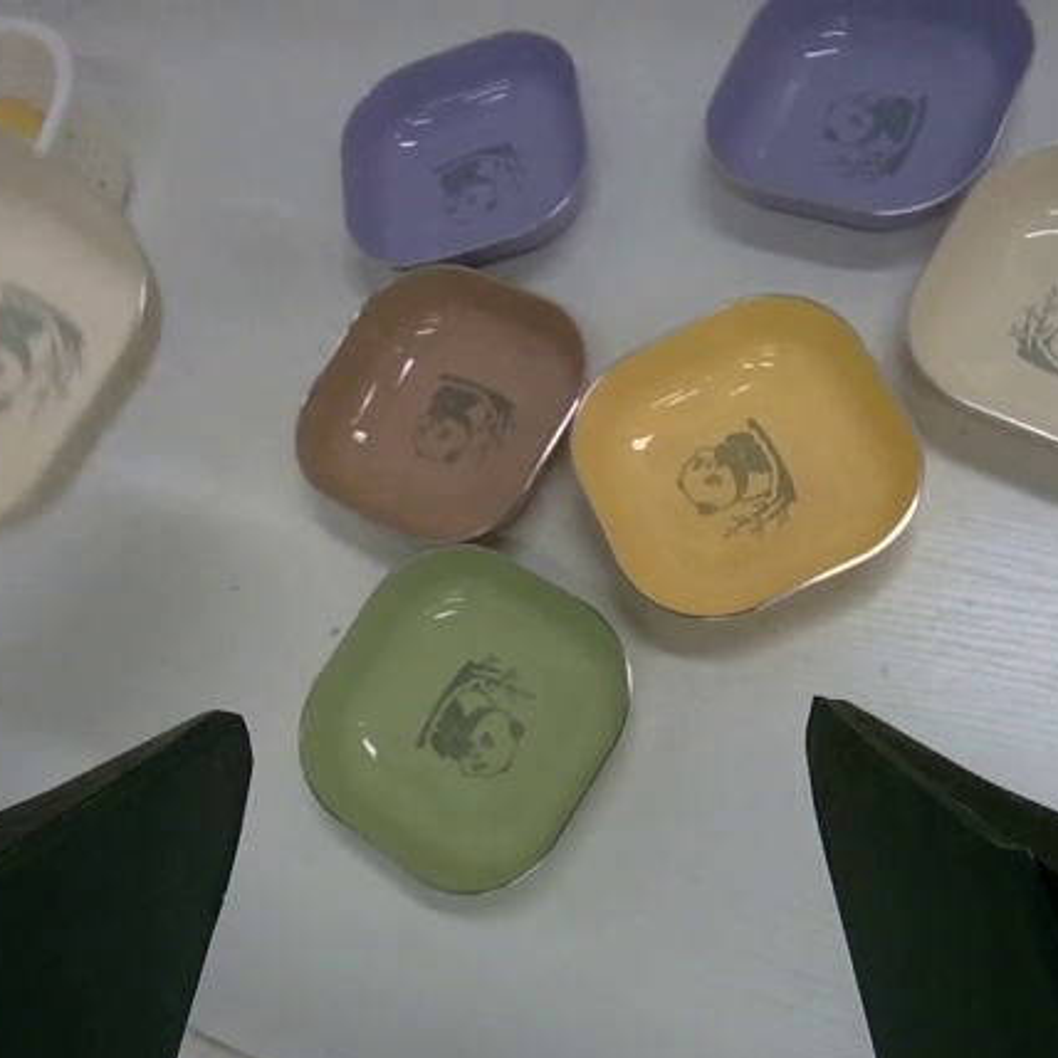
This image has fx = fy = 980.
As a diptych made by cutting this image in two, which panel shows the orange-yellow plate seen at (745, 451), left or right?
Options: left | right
right

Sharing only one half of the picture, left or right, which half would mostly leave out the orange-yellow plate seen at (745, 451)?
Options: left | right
left

